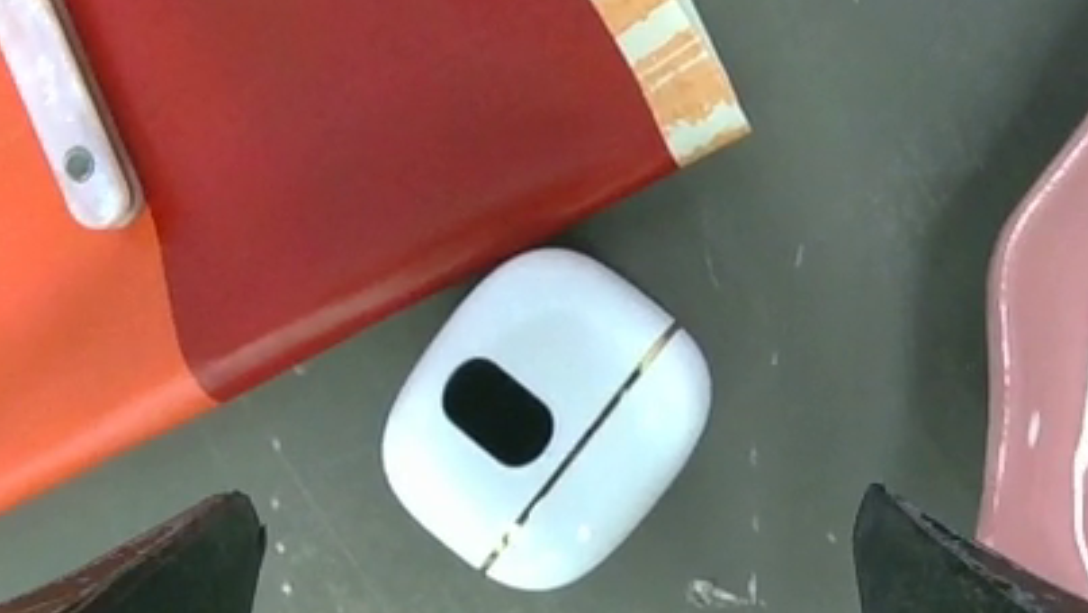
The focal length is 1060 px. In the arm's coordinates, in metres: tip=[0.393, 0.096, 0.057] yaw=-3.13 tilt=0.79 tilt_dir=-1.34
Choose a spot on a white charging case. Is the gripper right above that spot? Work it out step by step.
White charging case: at (549, 417)
Where the gripper would land: (583, 489)
Gap right in the picture ~ -0.005 m
Gap up in the picture ~ 0.011 m
Picture right, in the arm's axes = (cos(yaw), sin(yaw)) = (cos(-3.13), sin(-3.13)) = (-1.000, -0.012)
Picture up, in the arm's axes = (-sin(yaw), cos(yaw)) = (0.012, -1.000)
Move = gap right * picture right + gap up * picture up = -0.005 * (-1.000, -0.012) + 0.011 * (0.012, -1.000) = (0.005, -0.011) m
Target = tip + move = (0.393, 0.096) + (0.005, -0.011) = (0.398, 0.085) m
Length of the move = sqrt(0.005**2 + (-0.011)**2) = 0.012 m
Lined up (within 0.02 m)? 0.012 < 0.02, so yes
